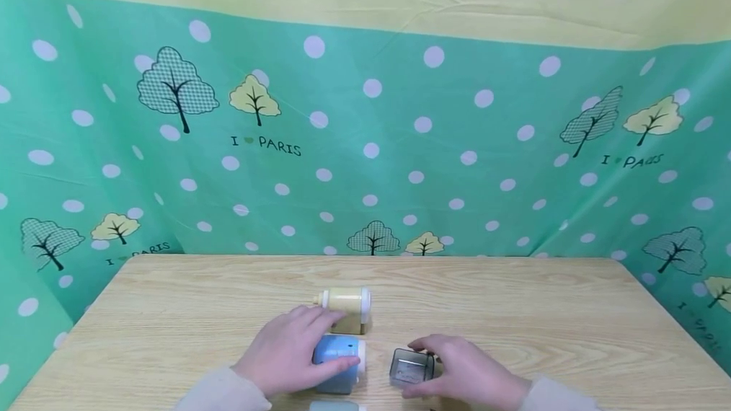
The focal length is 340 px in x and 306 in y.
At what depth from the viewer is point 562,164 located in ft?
1.865

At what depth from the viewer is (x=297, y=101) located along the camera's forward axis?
0.482 metres

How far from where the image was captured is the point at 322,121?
0.487 m

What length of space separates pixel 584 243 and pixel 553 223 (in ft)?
0.313

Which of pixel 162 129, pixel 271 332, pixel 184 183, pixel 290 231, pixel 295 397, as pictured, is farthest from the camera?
pixel 290 231

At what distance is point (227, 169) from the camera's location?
553 mm

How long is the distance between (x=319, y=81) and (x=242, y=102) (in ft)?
0.399

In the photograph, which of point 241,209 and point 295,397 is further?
point 241,209

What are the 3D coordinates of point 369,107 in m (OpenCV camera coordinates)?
(0.006, -0.157, 0.496)

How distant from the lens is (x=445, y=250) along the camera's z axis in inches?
26.99

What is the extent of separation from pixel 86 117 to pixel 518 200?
72.6cm

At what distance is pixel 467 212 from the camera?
0.625 metres

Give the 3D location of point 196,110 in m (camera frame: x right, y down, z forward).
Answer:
(-0.250, -0.155, 0.496)

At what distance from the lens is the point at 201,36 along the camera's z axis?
44.5 centimetres

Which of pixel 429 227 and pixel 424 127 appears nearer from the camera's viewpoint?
pixel 424 127

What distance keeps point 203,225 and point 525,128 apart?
1.900 ft

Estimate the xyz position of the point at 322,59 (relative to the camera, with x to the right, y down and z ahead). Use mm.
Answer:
(-57, -210, 446)

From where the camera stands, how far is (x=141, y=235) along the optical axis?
0.649 meters

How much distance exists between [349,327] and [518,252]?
39.8 cm

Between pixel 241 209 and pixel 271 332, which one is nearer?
pixel 271 332

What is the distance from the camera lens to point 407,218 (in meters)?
0.627

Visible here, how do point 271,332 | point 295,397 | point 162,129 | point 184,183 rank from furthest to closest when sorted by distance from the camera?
point 184,183, point 162,129, point 295,397, point 271,332

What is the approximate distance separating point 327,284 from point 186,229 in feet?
0.967
